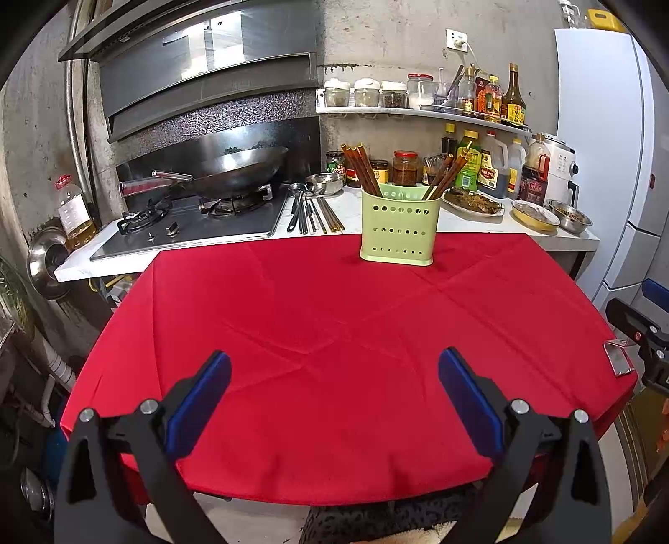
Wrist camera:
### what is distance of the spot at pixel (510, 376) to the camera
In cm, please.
26.5 cm

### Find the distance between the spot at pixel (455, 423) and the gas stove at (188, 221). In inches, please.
32.3 in

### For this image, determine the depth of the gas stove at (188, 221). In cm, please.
69.2 cm

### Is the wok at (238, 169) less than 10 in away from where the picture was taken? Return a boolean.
false

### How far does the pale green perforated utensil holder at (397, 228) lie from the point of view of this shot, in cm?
43.7 cm

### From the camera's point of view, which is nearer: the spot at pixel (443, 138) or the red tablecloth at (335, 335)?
the red tablecloth at (335, 335)

